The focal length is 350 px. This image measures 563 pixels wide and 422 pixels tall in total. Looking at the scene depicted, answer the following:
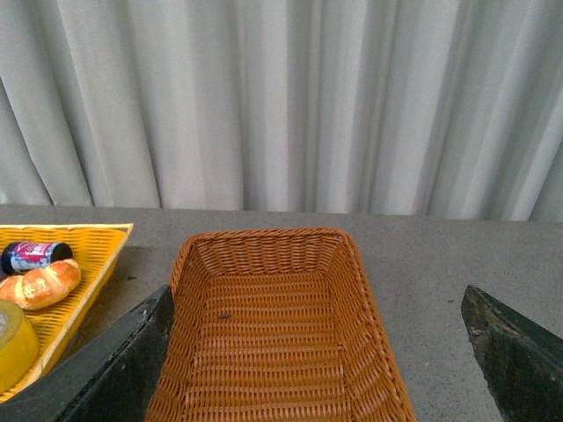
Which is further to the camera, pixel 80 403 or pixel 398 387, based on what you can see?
pixel 398 387

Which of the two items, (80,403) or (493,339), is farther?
(493,339)

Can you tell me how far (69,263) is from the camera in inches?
19.22

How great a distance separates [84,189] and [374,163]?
1.948 ft

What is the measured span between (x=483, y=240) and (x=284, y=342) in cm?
42.9

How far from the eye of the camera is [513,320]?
0.081 metres

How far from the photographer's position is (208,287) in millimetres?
498

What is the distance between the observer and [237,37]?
1.879 feet

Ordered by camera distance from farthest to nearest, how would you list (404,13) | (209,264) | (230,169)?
1. (230,169)
2. (404,13)
3. (209,264)

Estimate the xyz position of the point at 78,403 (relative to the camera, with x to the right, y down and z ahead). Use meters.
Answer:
(-0.036, 0.033, 0.062)

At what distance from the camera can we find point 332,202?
28.26 inches

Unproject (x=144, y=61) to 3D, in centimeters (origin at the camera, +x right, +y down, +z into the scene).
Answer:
(-23.1, -26.0, 58.5)

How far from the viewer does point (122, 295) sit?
1.654 ft

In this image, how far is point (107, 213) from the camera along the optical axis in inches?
28.07

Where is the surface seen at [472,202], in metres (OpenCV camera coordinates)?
(0.375, -0.025, 0.684)

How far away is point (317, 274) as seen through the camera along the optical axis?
20.62 inches

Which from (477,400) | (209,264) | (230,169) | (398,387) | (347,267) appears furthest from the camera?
(230,169)

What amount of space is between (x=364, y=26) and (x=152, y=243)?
1.650 feet

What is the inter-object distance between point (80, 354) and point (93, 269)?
531 mm

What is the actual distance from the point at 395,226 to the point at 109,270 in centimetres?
49.7

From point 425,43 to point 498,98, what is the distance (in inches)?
6.06

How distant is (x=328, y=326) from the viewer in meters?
0.438

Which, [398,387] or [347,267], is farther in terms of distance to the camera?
[347,267]
